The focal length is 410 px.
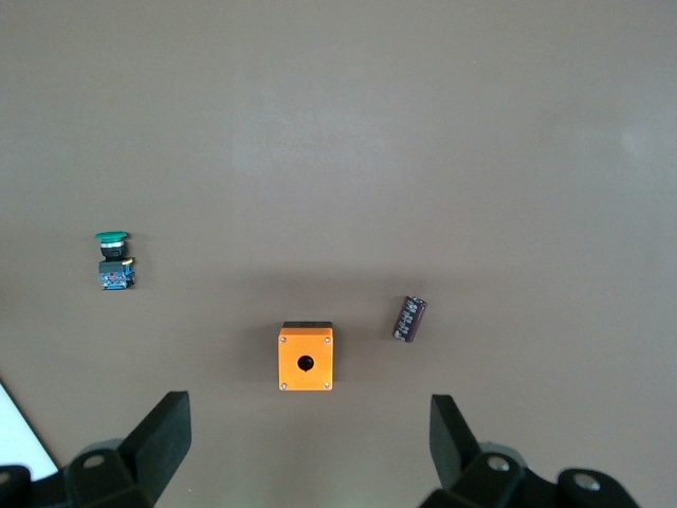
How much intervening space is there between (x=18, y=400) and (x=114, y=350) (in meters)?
0.167

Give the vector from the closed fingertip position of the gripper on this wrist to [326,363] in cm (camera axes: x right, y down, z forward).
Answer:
(-0.9, 8.5, 38.4)

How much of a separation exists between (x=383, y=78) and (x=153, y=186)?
0.350 m

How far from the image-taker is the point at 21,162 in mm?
557

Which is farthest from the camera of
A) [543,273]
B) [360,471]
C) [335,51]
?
[360,471]

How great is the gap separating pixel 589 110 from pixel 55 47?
730mm

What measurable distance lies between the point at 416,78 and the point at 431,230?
209 millimetres

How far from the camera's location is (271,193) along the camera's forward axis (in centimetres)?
57.3

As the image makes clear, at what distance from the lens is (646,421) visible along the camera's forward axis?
0.642 m

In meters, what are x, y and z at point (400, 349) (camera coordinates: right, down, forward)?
(0.089, 0.141, 0.613)

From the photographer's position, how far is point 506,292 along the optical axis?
605 millimetres

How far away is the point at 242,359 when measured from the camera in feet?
1.996

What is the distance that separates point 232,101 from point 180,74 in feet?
0.251

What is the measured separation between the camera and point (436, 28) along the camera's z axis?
54.6 centimetres

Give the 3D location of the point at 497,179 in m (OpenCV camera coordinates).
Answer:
(0.222, -0.108, 0.579)

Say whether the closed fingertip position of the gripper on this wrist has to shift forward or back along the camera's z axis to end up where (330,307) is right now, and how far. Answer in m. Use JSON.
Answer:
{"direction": "forward", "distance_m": 0.437}

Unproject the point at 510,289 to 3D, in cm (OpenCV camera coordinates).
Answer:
(25.0, 5.0, 60.4)

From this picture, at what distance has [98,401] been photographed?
24.08 inches

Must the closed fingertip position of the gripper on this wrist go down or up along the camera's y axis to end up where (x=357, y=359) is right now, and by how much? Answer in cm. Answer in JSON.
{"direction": "down", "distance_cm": 9.6}

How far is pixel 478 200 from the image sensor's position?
58.3cm

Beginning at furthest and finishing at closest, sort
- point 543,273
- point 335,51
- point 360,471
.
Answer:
point 360,471
point 543,273
point 335,51

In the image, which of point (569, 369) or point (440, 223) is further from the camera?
point (569, 369)

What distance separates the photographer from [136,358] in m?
0.604

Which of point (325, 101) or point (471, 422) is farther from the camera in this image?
point (471, 422)

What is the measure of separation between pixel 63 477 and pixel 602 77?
0.700 metres

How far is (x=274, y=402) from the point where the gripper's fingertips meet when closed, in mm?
493
